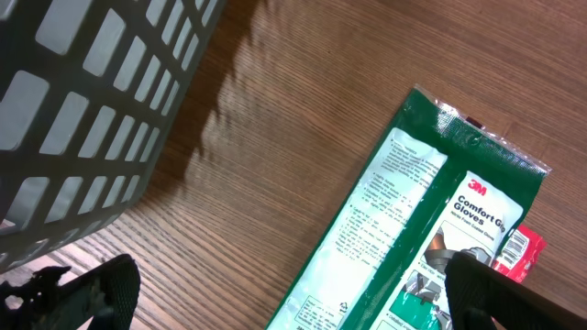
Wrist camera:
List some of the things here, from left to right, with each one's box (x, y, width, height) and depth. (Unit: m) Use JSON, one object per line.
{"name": "gray plastic basket", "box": [0, 0, 226, 273], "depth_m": 0.129}
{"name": "green glove packet", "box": [267, 86, 283, 244], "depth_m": 0.246}
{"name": "red packet", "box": [493, 226, 54, 57], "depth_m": 0.251}

